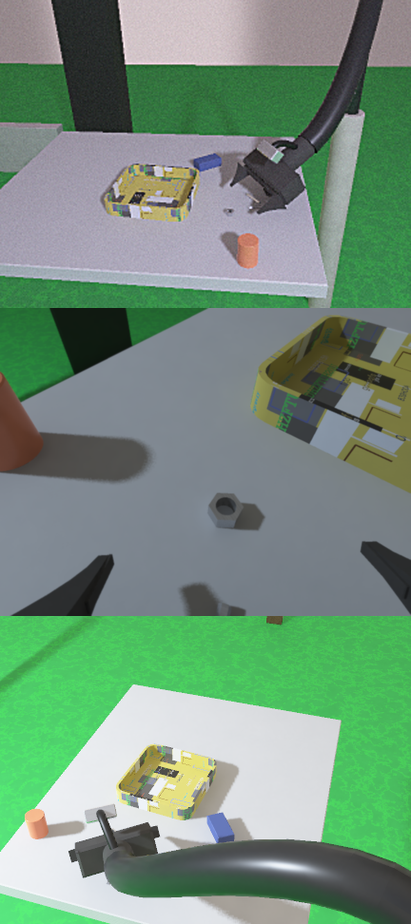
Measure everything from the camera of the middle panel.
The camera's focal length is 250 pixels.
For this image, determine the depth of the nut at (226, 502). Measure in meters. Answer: 0.137 m
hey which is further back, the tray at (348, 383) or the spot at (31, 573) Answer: The tray at (348, 383)
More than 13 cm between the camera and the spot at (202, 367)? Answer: Yes
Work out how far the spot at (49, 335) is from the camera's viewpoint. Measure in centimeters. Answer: 208.1 cm
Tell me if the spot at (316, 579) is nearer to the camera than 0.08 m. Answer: No
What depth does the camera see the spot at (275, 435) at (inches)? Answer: 7.1 in
